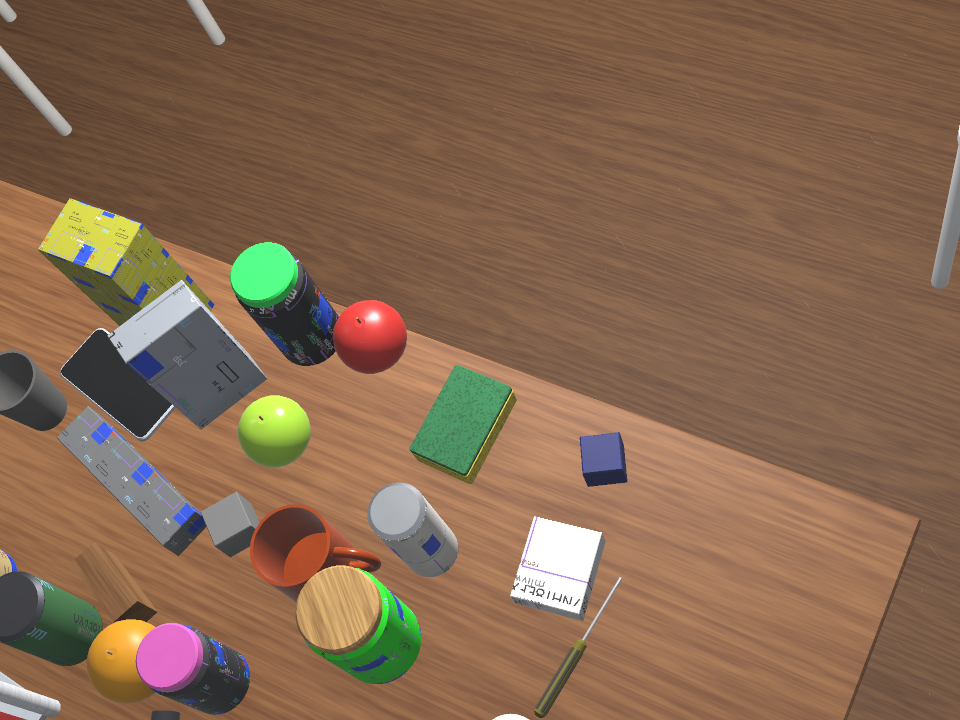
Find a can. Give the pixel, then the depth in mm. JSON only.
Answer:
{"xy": [412, 529], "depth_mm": 1139}

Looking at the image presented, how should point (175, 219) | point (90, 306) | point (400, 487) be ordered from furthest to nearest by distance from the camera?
point (175, 219) → point (90, 306) → point (400, 487)

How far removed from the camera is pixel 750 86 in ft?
8.12

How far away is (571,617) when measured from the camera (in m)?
1.21

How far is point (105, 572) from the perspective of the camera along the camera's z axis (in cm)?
128.3

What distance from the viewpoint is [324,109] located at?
2.67 m

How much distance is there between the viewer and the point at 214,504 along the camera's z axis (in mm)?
1293

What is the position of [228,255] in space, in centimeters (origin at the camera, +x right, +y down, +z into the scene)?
(-49.4, -20.5, 257.5)

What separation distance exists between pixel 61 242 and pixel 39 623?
368 millimetres

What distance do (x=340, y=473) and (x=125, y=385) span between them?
27.1 cm

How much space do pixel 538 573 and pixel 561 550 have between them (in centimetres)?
3.0

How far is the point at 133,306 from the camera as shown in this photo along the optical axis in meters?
1.33

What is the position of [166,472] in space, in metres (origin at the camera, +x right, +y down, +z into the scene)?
(-0.327, 0.117, 1.366)

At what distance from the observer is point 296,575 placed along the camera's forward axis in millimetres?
1283

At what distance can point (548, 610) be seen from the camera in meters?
1.21

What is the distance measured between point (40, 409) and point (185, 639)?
0.36 meters

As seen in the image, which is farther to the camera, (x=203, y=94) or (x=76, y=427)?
(x=203, y=94)

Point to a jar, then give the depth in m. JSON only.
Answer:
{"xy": [192, 668], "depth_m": 1.140}

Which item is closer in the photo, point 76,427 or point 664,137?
point 76,427
